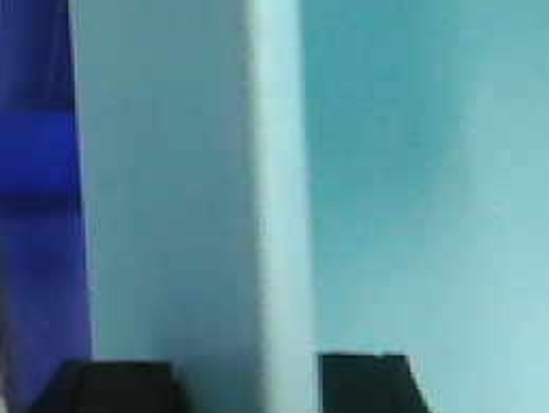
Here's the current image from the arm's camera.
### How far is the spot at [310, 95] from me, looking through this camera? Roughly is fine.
It's 22 centimetres away.

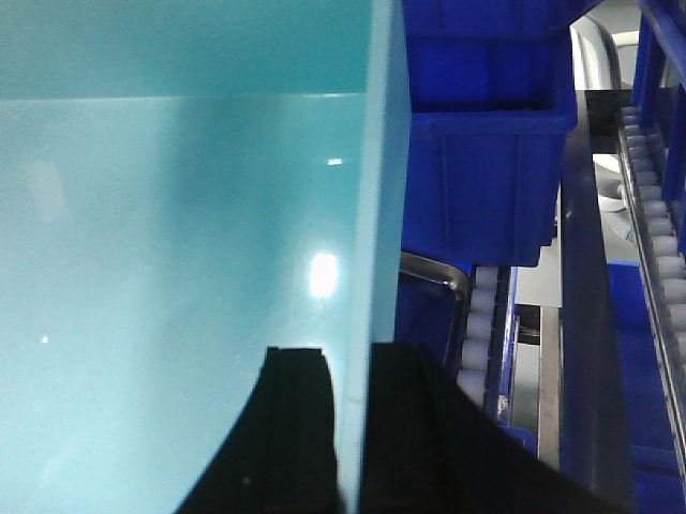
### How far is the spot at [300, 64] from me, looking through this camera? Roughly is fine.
It's 23 centimetres away.

